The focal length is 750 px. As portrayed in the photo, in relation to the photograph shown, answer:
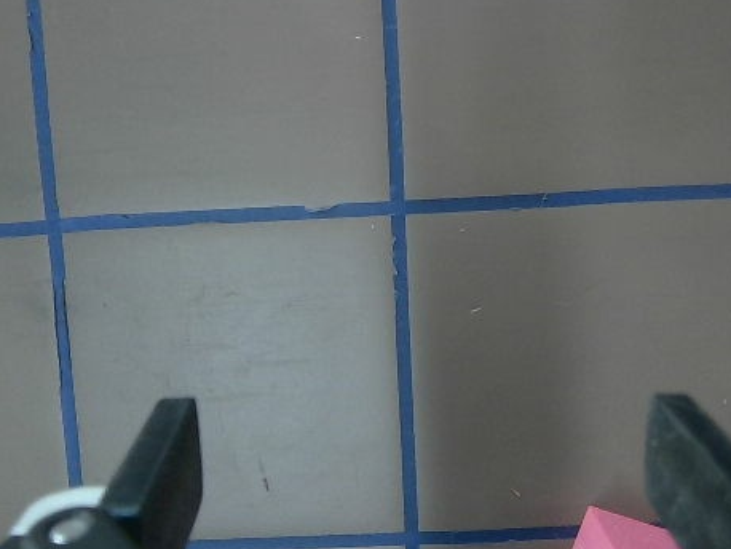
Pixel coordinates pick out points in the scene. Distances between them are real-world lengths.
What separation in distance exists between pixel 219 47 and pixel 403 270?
0.635 ft

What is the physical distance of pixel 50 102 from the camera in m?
0.497

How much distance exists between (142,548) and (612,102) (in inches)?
17.79

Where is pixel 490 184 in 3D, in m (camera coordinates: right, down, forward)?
(0.084, -0.061, 0.498)

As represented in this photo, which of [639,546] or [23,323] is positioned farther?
[23,323]

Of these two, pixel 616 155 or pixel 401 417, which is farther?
pixel 401 417

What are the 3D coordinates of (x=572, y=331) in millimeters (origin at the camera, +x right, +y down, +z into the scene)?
(141, 39, 513)

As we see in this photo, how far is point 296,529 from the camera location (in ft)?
1.777

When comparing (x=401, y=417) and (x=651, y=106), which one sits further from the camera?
(x=401, y=417)

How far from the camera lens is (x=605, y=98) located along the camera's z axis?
487 millimetres

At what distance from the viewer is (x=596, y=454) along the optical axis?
52.7 cm

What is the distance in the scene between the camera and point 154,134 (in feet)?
1.637

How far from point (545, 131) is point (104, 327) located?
32.9 cm

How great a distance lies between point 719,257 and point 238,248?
1.067 feet

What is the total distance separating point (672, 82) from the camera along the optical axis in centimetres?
48.4

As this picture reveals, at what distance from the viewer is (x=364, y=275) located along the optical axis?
51.1 cm

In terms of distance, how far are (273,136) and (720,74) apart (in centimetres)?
29.8

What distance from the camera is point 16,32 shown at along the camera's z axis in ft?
1.607

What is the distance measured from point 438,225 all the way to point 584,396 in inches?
6.15

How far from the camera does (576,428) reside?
524 mm

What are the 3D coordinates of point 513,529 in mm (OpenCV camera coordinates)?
(104, 179, 537)
